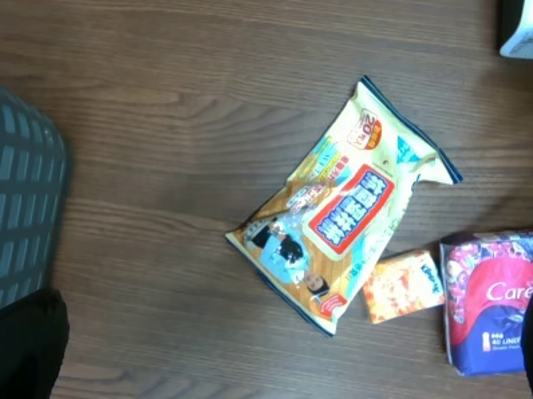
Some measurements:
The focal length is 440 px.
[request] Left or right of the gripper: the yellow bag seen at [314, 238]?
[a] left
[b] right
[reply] [b]
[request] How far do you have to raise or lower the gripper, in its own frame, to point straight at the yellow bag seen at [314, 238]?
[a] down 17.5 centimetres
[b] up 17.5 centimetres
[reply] [a]
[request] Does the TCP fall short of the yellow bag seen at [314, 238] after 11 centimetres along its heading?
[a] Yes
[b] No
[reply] [a]
